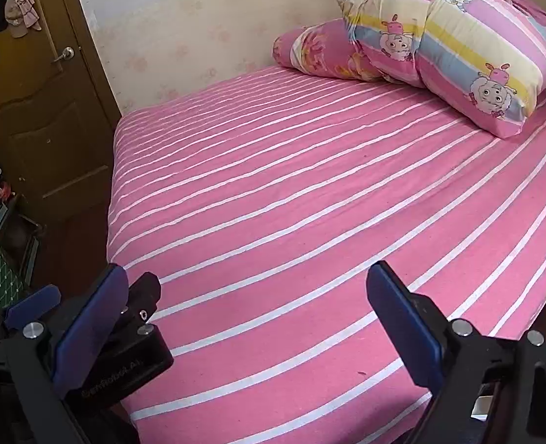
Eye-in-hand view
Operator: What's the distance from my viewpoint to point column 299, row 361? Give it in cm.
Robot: about 29.8 centimetres
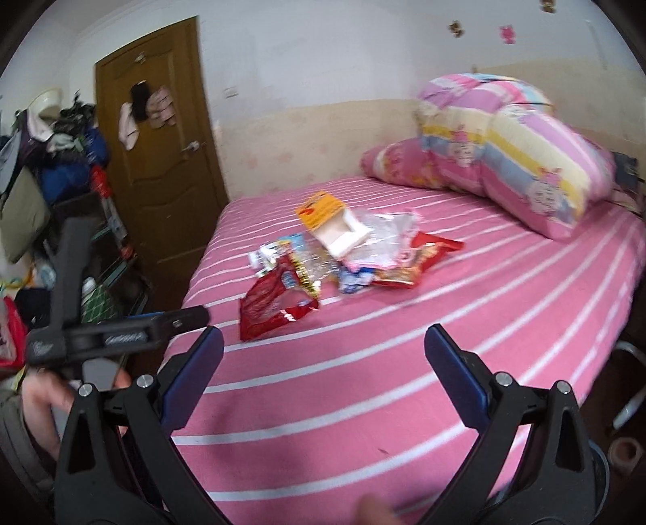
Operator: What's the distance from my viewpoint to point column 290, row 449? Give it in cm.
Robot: about 17.6 centimetres
